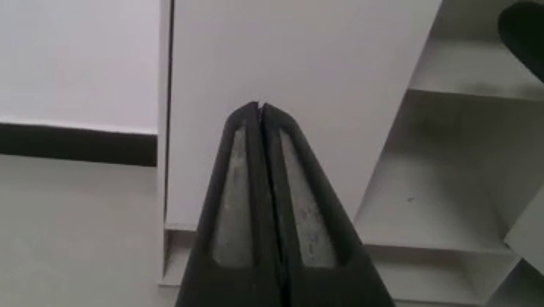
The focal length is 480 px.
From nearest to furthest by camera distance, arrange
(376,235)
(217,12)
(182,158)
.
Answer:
1. (217,12)
2. (182,158)
3. (376,235)

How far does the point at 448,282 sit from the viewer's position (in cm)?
90.2

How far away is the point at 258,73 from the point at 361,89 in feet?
0.396

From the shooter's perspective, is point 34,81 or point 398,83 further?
point 34,81

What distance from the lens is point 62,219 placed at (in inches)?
32.21

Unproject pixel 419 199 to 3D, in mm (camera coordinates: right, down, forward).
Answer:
(240, 75, 833)

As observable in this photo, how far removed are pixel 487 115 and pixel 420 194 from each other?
0.173 metres

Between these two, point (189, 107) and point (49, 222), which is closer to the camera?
point (189, 107)

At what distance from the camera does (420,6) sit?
499 millimetres

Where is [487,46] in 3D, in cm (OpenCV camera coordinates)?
(32.0, -16.2, 75.7)

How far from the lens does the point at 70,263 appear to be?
2.522 feet

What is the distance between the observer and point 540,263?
73.7 centimetres

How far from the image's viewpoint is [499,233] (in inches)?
31.82

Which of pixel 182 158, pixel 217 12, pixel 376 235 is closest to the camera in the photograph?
pixel 217 12

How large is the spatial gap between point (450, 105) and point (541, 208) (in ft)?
0.850

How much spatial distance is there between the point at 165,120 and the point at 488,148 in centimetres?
56.6

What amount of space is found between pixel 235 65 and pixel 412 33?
188mm

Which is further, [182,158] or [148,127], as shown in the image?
[148,127]

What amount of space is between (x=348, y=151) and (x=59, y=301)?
0.494 meters

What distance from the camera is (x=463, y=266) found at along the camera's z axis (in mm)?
921

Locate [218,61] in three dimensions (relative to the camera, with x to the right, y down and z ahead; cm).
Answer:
(-5.8, -10.0, 51.3)

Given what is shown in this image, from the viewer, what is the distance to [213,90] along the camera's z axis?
1.759ft

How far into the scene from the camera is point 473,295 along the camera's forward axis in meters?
0.896
